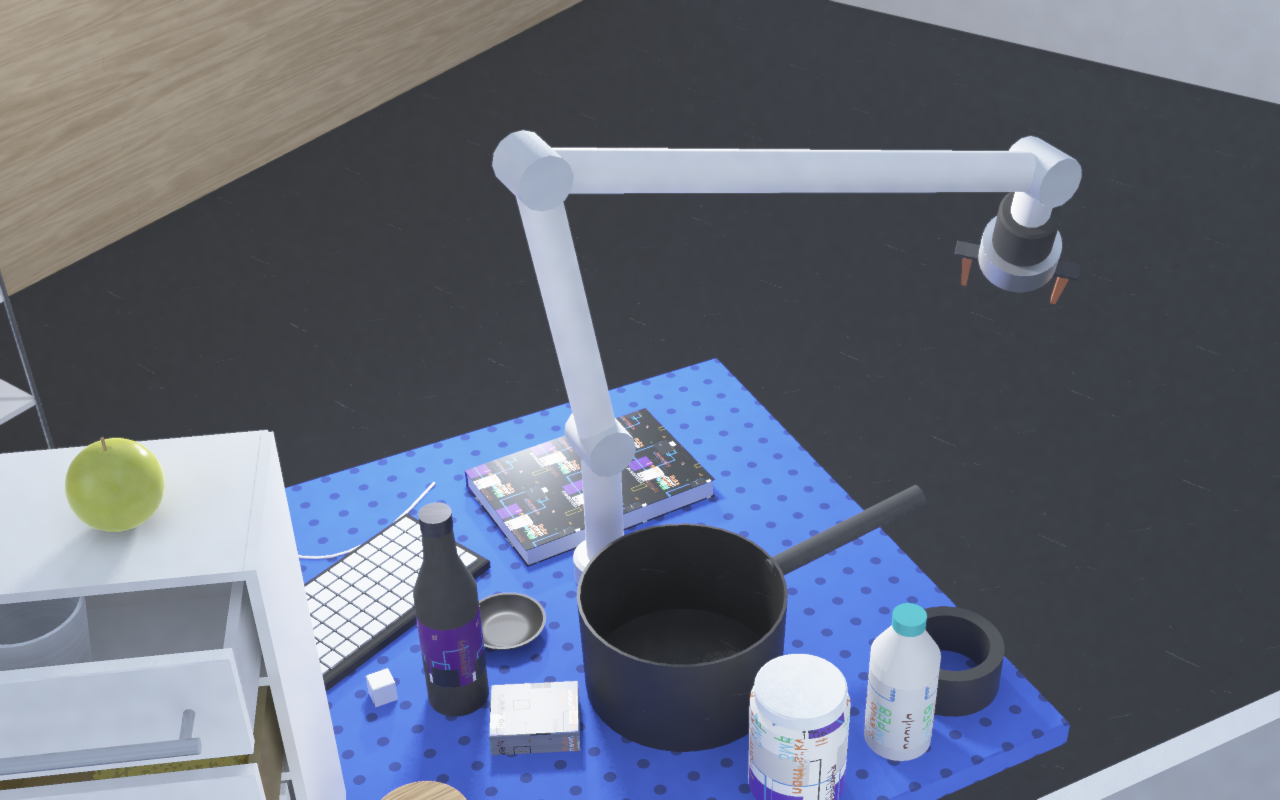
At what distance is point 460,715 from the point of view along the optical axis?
1.510 meters

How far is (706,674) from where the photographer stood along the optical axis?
4.616 feet

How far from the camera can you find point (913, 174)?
57.67 inches

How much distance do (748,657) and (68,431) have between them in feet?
7.019

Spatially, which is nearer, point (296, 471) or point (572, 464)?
point (572, 464)

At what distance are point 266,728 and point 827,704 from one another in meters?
0.479

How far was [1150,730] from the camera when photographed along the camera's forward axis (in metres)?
2.429

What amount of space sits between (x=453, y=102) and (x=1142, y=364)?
207.7 centimetres

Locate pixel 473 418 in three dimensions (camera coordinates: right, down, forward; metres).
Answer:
(-0.336, 0.037, 3.146)

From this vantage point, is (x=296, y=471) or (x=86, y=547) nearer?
(x=86, y=547)

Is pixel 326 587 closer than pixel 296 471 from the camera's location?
Yes

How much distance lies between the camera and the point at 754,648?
1417 mm

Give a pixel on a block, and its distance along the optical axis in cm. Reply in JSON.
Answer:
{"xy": [381, 687], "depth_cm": 151.2}

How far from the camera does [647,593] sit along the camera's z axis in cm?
159.9

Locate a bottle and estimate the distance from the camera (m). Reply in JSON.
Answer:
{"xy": [902, 687], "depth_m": 1.396}

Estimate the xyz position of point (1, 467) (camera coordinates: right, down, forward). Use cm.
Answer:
(-47.8, 5.1, 116.8)

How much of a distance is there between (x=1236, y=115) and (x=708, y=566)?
3.156 m

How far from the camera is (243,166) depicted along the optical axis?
4.033m

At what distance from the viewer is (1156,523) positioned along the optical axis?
2.830 meters
